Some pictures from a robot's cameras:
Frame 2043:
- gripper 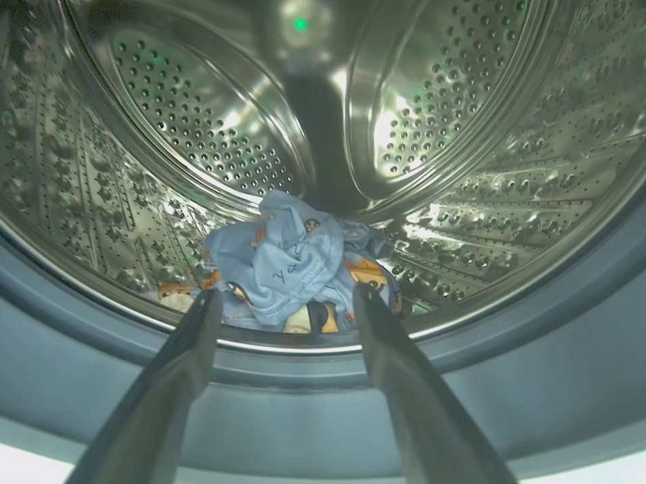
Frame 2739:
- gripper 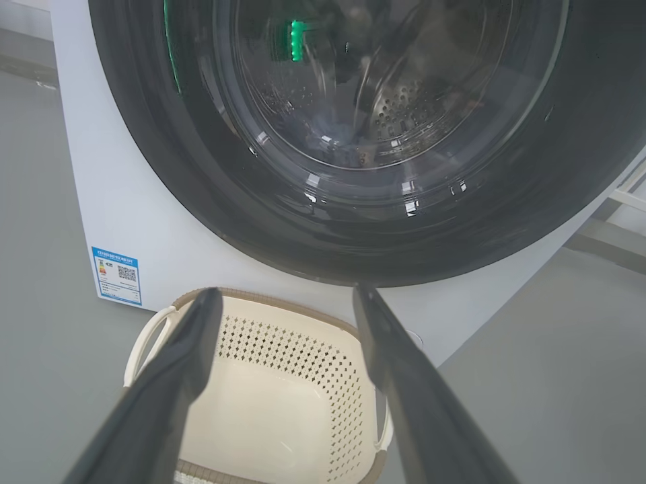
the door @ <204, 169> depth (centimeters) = 30.6
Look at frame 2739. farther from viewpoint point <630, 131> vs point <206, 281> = point <206, 281>
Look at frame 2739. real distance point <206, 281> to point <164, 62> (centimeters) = 25.9
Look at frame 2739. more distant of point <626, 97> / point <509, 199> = point <509, 199>
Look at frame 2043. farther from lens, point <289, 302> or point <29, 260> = point <289, 302>
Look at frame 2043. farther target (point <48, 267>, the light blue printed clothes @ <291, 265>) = light blue printed clothes @ <291, 265>
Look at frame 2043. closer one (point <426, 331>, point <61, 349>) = point <61, 349>
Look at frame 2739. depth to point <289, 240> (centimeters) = 35.5
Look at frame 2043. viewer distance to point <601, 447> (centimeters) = 12.2
